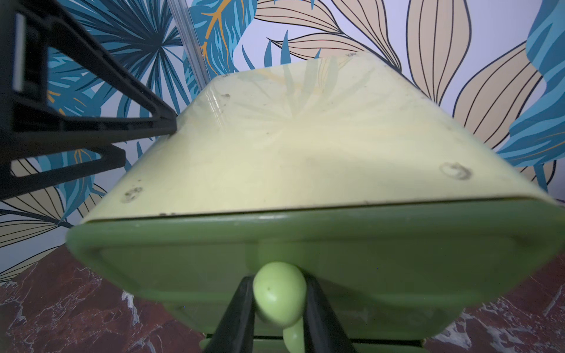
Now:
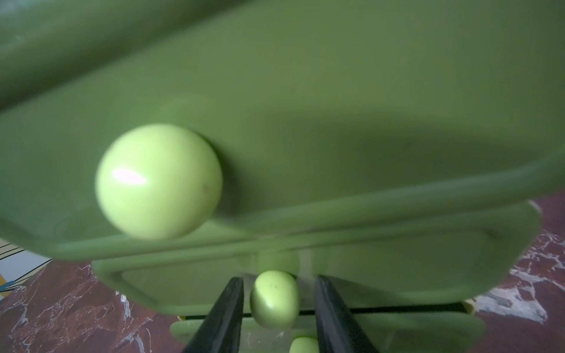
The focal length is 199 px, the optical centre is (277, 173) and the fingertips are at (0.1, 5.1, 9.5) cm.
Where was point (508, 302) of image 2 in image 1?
[448, 332]
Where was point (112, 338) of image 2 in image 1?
[123, 342]
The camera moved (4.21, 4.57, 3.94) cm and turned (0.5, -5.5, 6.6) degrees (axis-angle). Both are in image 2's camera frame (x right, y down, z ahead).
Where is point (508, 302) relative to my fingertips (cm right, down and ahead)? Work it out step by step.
Match in image 1: (448, 332)
Lens distortion: small, but non-square pixels can throw off triangulation
Estimated depth ≈ 15.1 cm
Right of the camera ≈ 17.6 cm
Down from the camera ≈ 9.1 cm
From the fingertips = (right, down, depth) - fingertips = (17.6, 9.1, 15.1) - (0.1, 5.1, 9.5) = (17.5, 4.0, 5.6) cm
If I closed now, would that point be between the fingertips? no
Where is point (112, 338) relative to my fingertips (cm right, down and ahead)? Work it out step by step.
Match in image 1: (123, 342)
Lens distortion: small
With the camera's turn undone = (123, 342) rotated by (-0.5, 5.5, -6.6) degrees = (169, 349)
Shift in x = 169 - 112 = 57 px
Pixels from centre = 169 - 277 = -108 px
Depth = (focal length × move right - pixels from centre × move ahead) / shift = (199 × 4.21 - (-108) × 3.94) / 57 = (837.79 - (-425.52)) / 57 = 1263.31 / 57 = 22.2 cm
Right of the camera ≈ -18.5 cm
Down from the camera ≈ 17.2 cm
From the fingertips = (right, down, depth) - fingertips = (-18.5, 17.2, 22.2) - (0.1, 5.1, 9.5) = (-18.6, 12.1, 12.7) cm
If I closed now, would that point be between the fingertips? no
